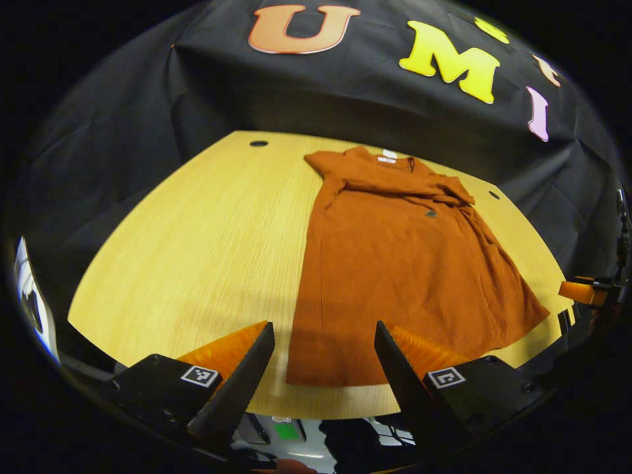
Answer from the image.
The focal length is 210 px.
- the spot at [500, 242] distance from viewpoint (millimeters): 361
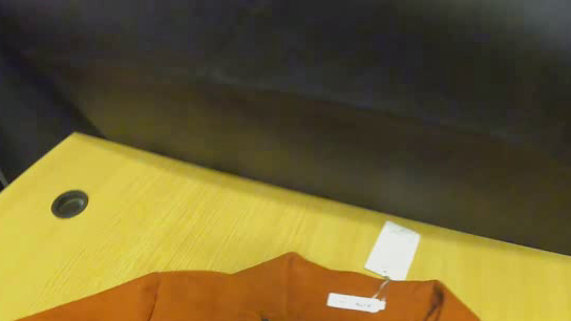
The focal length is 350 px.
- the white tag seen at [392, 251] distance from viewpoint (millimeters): 359
